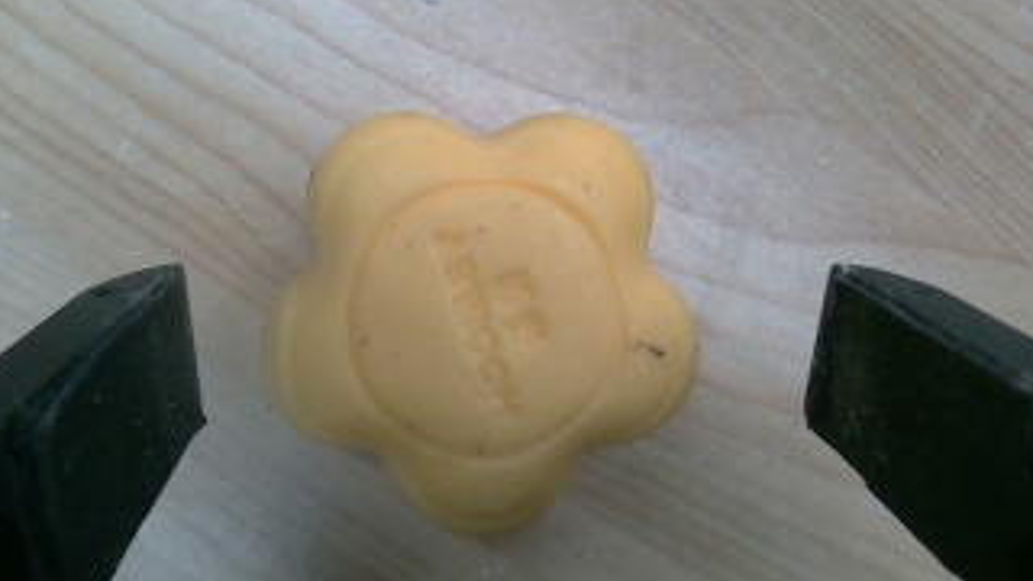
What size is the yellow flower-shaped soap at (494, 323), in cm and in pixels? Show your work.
Physical size ≈ 6.1 cm
Edges: (272, 319), (692, 327)
Size in the image = sqrt((692 - 272)^2 + (327 - 319)^2) = 420 px
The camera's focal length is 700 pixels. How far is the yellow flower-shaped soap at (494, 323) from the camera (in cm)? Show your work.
Depth = focal length * physical size / size in the image = 700 * 6.1 / 420 = 10.2 cm
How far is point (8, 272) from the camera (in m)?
0.12
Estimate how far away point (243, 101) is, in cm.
12.6
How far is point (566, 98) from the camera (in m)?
0.13
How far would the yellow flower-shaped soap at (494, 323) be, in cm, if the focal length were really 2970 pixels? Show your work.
Depth = focal length * physical size / size in the image = 2970 * 6.1 / 420 = 43.1 cm
